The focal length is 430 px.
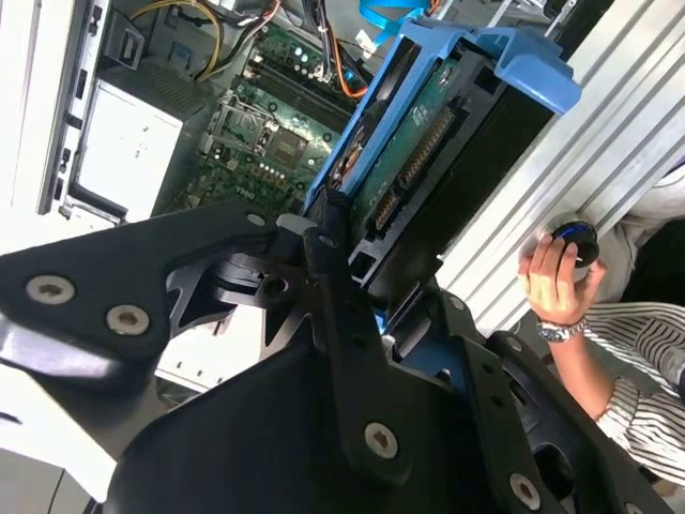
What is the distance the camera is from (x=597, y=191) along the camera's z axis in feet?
1.878

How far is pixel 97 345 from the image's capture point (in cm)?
6.1

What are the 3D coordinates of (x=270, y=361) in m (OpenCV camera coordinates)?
(-0.013, 0.019, 0.078)

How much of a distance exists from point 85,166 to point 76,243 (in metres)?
0.402

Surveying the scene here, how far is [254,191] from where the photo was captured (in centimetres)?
57.1

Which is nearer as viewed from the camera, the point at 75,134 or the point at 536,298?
the point at 75,134

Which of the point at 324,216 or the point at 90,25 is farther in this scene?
the point at 90,25

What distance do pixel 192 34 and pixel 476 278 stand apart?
1.669ft

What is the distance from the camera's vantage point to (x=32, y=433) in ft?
0.221

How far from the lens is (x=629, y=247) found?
851mm

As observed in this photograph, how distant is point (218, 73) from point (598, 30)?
440 millimetres

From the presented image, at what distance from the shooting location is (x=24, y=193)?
60.6 centimetres

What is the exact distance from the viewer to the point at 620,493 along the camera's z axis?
0.258ft

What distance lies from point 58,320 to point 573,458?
0.333 feet

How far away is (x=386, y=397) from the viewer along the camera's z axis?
7.3 centimetres

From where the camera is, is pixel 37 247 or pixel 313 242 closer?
pixel 37 247

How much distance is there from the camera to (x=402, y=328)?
13.0cm

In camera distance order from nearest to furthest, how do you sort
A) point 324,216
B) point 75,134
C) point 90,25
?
point 324,216 → point 90,25 → point 75,134

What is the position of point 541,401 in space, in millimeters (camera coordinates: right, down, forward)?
(49, 35, 102)

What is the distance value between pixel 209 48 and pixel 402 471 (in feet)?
1.745

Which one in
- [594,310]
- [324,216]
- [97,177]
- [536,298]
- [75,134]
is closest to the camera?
[324,216]

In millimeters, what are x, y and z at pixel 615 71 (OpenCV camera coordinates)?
(325, -217, 495)

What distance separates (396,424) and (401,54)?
0.158 meters
